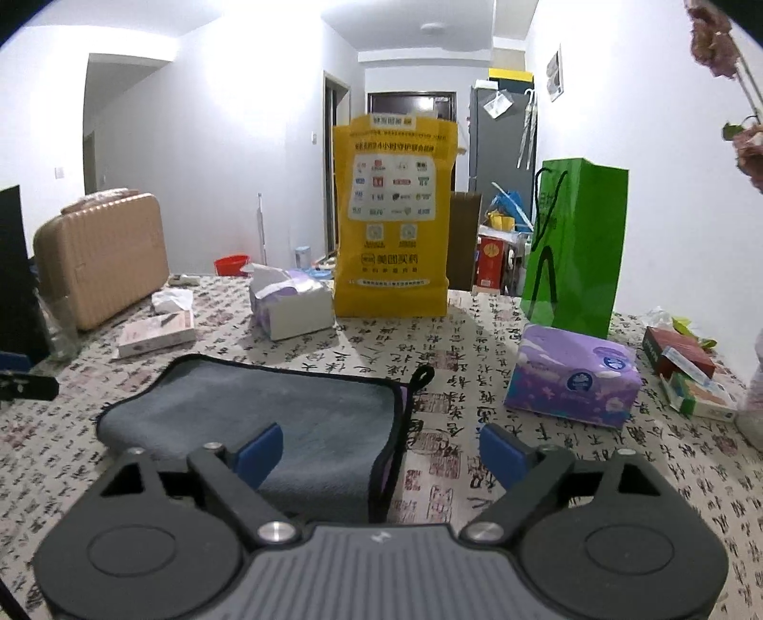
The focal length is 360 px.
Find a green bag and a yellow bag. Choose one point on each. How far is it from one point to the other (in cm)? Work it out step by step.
Green bag: at (573, 263), depth ≈ 41.7 cm
Yellow bag: at (393, 162), depth ≈ 42.1 cm
Offset across the image ≈ 27.2 cm
Depth offset = 42.1 - 41.7 = 0.4 cm
Distance = √(offset across the image² + depth offset²) = √(27.2² + 0.4²) = 27.2 cm
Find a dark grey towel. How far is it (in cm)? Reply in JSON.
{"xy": [345, 427], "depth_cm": 30.6}
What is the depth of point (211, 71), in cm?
219.5
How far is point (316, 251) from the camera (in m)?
3.443
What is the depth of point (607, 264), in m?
0.404
